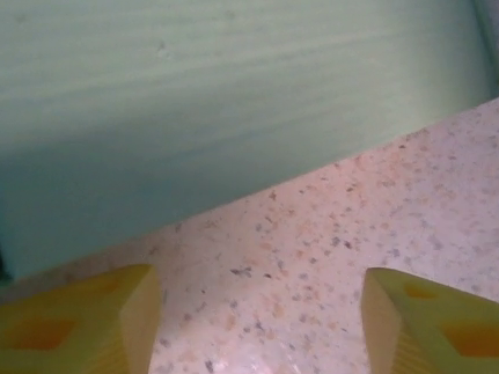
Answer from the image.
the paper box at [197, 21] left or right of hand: left
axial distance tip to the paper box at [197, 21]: 0.021 metres
